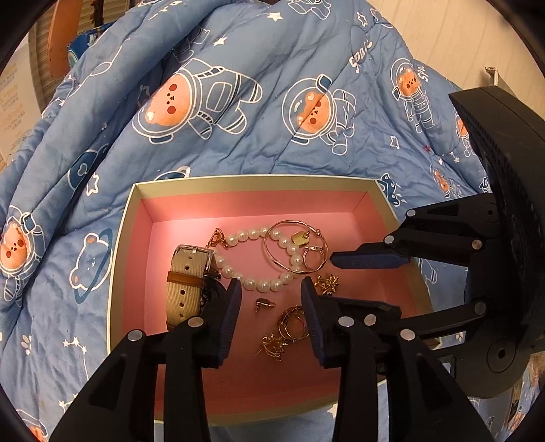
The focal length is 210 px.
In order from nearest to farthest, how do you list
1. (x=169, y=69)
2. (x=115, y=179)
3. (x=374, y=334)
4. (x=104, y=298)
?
(x=374, y=334) → (x=104, y=298) → (x=115, y=179) → (x=169, y=69)

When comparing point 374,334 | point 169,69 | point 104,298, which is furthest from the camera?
point 169,69

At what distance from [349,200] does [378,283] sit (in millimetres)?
82

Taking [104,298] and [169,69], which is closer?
[104,298]

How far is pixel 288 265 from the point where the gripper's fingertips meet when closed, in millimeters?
35

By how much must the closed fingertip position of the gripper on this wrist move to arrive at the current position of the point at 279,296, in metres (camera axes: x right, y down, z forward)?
(0.005, 0.015, 0.018)

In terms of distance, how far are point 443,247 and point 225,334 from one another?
0.12 m

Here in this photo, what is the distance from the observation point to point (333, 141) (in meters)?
0.22

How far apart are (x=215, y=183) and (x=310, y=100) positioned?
5.39 inches

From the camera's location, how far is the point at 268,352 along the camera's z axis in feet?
0.40

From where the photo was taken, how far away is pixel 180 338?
0.214 ft

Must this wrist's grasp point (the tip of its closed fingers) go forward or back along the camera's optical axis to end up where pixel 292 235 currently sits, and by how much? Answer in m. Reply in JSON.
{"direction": "forward", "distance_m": 0.045}

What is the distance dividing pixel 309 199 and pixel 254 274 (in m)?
0.08

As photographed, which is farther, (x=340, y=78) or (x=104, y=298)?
(x=340, y=78)

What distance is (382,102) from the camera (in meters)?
0.23

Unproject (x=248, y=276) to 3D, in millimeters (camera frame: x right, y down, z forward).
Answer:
(-18, 35, 151)

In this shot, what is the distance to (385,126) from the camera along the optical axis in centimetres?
25.5

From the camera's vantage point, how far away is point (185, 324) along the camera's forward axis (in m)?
0.07

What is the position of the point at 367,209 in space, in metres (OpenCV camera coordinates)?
(0.089, -0.018, 0.179)

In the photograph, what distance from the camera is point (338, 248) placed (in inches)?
7.03

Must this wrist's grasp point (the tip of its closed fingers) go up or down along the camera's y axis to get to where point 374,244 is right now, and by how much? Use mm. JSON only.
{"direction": "up", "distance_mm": 24}

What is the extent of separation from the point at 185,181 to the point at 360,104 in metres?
0.23

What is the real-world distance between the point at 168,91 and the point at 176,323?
16.9cm

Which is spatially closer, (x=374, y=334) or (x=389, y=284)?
(x=374, y=334)

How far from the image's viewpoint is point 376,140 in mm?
248

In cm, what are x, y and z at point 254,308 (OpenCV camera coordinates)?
(-1.2, 5.6, 14.0)

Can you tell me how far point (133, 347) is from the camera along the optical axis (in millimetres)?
56
